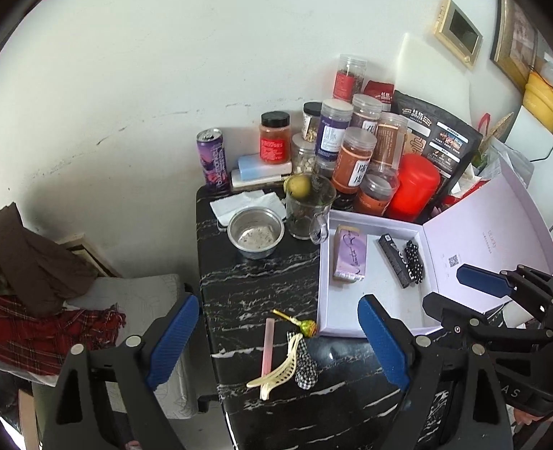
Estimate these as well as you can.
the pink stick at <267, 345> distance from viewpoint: 30.5 cm
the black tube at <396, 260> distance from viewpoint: 38.5 cm
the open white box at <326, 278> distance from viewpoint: 33.8 cm
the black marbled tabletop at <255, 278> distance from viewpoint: 38.5 cm
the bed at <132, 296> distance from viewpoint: 60.5 cm
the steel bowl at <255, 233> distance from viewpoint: 44.0 cm
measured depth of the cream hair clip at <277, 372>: 26.0 cm
